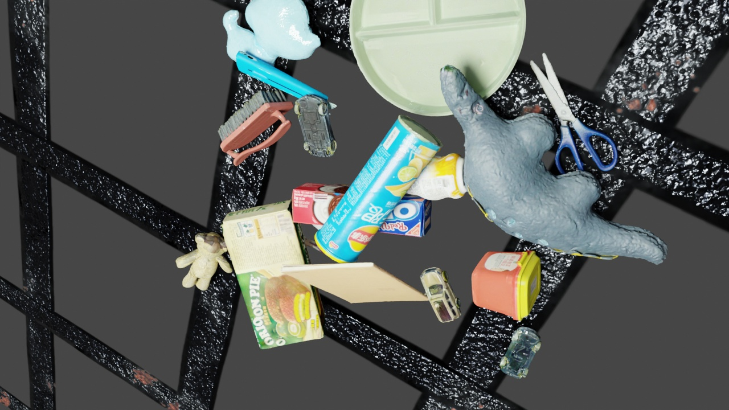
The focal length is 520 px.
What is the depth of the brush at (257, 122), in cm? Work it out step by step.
Edges: (223, 152), (284, 94)
Physical size parallel to the image plane ≈ 13.3 cm
Size in the image = sqrt((284 - 223)^2 + (152 - 94)^2) = 84 px
Depth = focal length * physical size / size in the image = 520 * 13.3 / 84 = 82.3 cm
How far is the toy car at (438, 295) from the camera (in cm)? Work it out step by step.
Edges: (428, 268), (453, 321)
Physical size parallel to the image plane ≈ 9.3 cm
Size in the image = sqrt((453 - 428)^2 + (321 - 268)^2) = 59 px
Depth = focal length * physical size / size in the image = 520 * 9.3 / 59 = 82.0 cm
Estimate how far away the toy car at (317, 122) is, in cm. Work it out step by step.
Edges: (312, 95), (317, 156)
Physical size parallel to the image plane ≈ 9.4 cm
Size in the image = sqrt((317 - 312)^2 + (156 - 95)^2) = 61 px
Depth = focal length * physical size / size in the image = 520 * 9.4 / 61 = 80.1 cm
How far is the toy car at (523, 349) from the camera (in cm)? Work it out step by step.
Edges: (531, 328), (510, 376)
Physical size parallel to the image plane ≈ 8.0 cm
Size in the image = sqrt((531 - 510)^2 + (376 - 328)^2) = 52 px
Depth = focal length * physical size / size in the image = 520 * 8.0 / 52 = 80.0 cm
